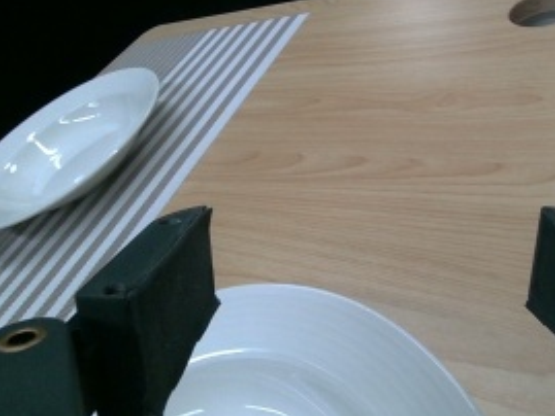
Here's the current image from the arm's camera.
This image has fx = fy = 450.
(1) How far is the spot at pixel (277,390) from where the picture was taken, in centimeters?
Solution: 17.2 centimeters
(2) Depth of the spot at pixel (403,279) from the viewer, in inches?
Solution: 8.4 inches
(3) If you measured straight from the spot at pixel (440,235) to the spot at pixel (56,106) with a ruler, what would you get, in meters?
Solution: 0.442 meters
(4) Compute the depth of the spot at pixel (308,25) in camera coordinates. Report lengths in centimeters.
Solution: 45.5 centimeters
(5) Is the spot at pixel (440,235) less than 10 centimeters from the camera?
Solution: no
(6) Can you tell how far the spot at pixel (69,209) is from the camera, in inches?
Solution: 16.3 inches
